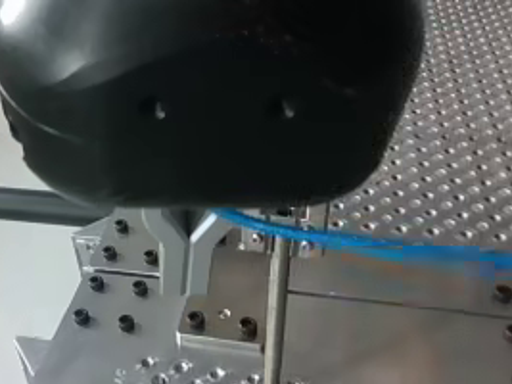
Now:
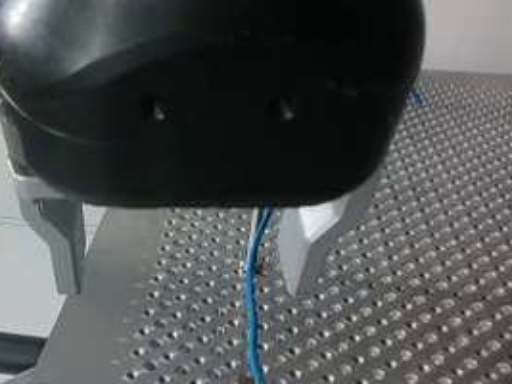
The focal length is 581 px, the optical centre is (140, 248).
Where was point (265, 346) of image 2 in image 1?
hidden
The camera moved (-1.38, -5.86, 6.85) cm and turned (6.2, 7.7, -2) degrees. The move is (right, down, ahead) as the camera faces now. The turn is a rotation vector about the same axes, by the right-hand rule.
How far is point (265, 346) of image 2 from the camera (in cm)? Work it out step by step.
Same point in image 1: hidden, so can't triangulate
Estimated depth ≈ 39.0 cm
